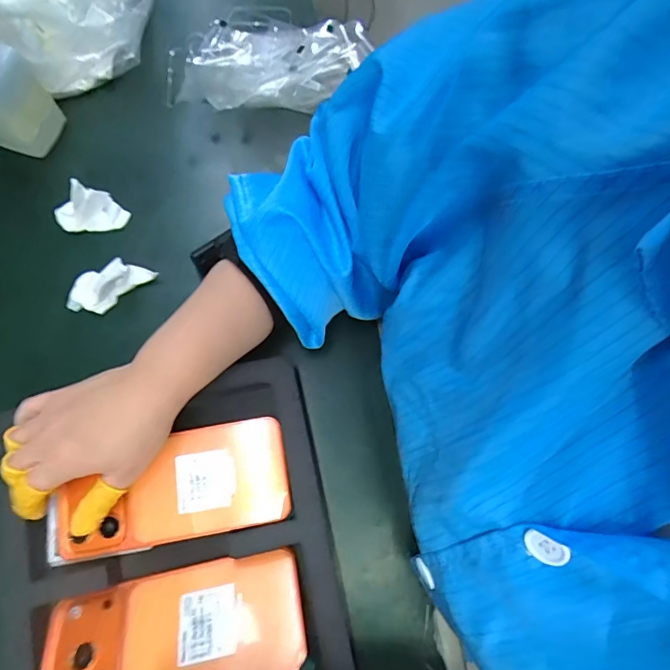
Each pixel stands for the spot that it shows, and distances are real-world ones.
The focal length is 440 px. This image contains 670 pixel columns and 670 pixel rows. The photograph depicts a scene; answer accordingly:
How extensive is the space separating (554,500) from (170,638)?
0.255m

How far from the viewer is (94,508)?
0.293 m

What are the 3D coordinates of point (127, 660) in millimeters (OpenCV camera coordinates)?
(-132, 207, 281)

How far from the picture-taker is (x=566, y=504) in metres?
0.203

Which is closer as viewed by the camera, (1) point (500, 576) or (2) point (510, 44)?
(2) point (510, 44)

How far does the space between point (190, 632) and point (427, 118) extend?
0.337 metres

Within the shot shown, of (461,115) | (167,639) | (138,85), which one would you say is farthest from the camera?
(138,85)

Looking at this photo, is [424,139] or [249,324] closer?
[424,139]

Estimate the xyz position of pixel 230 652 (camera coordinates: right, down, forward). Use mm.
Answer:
(-66, 200, 279)

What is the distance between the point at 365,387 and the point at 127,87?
1.256ft

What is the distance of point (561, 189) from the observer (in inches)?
5.85

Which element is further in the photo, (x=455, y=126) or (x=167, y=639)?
(x=167, y=639)

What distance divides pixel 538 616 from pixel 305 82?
464mm

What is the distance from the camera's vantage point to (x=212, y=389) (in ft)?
1.113

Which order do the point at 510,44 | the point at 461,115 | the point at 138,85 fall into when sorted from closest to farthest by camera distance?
1. the point at 510,44
2. the point at 461,115
3. the point at 138,85

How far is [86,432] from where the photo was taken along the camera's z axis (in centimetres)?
28.5

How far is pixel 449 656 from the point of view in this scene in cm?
33.0

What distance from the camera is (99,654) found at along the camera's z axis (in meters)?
0.283

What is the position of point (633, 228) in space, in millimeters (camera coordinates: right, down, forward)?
(100, -36, 148)

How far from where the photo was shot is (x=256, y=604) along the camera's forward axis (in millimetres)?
296

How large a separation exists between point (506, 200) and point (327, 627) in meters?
0.280

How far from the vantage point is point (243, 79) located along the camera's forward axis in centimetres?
42.8

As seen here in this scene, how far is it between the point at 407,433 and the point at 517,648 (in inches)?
4.78
